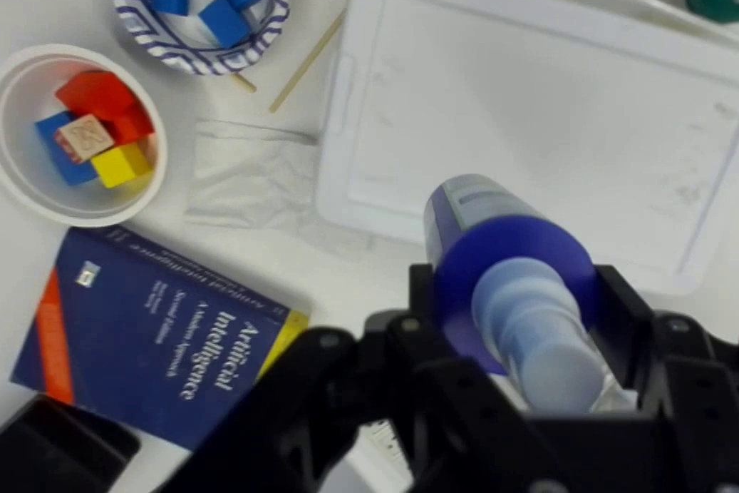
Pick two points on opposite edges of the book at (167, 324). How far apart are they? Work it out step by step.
Real size ≈ 19.2 cm
Opposite edges: (127, 423), (193, 262)
Apparent size = sqrt((193 - 127)^2 + (423 - 262)^2) = 174 px
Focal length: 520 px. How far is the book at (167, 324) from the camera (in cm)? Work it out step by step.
Depth = focal length * real size / apparent size = 520 * 19.2 / 174 = 57.4 cm
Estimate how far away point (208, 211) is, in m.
0.531
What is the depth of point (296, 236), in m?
0.543
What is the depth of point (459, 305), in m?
0.157
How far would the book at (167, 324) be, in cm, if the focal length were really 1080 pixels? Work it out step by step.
Depth = focal length * real size / apparent size = 1080 * 19.2 / 174 = 119.2 cm
